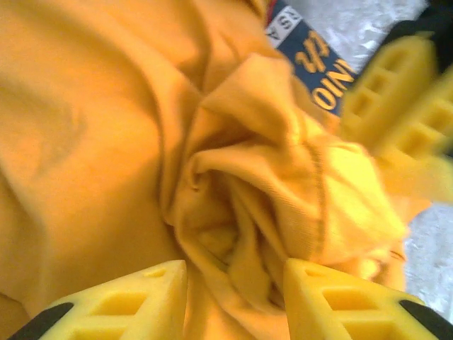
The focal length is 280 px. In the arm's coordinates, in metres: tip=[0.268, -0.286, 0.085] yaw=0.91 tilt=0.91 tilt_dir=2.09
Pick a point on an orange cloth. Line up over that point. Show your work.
Orange cloth: at (163, 138)
Spot straight below the gripper: (203, 275)
Offset right in the image ≈ -0.025 m
Offset up in the image ≈ 0.054 m
Image right, in the arm's axes = (cos(yaw), sin(yaw)) = (cos(0.91), sin(0.91)) = (0.614, 0.790)
Image up, in the arm's axes = (-sin(yaw), cos(yaw)) = (-0.790, 0.614)
Move = offset right · image right + offset up · image up = -0.025 · (0.614, 0.790) + 0.054 · (-0.790, 0.614) = (-0.058, 0.013) m
Target = tip + move = (0.268, -0.286) + (-0.058, 0.013) = (0.210, -0.273) m
Length of the move = √((-0.058)² + 0.013²) = 0.059 m
Lined up before the move (within 0.02 m)? 0.059 ≥ 0.02, so no
